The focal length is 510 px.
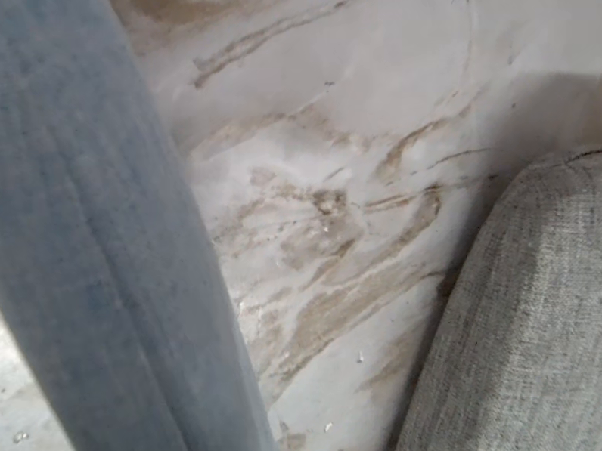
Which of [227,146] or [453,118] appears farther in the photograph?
[453,118]

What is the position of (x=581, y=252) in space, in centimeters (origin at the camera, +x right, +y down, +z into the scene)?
(6.9, 0.6, 15.5)

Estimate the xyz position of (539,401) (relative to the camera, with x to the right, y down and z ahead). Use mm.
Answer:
(64, 46, 167)

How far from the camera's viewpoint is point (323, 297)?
0.16 metres

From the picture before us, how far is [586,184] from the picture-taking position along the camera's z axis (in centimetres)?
15.4

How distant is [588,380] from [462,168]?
0.214 feet

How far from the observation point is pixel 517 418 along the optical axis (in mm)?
168

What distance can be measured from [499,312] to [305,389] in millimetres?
61

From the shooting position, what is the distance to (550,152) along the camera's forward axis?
0.564ft

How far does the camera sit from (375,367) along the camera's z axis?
0.608 feet

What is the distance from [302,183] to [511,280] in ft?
0.21

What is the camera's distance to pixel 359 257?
16.2cm

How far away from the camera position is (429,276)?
0.18 metres

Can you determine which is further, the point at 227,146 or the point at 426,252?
the point at 426,252

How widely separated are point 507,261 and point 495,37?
0.190 ft

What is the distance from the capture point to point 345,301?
0.545ft

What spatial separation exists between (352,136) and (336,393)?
8.4cm

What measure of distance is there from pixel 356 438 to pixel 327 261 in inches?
2.88

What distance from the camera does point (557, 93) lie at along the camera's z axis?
0.18 metres

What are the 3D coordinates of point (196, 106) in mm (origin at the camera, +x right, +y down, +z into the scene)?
(-25, -26, 117)
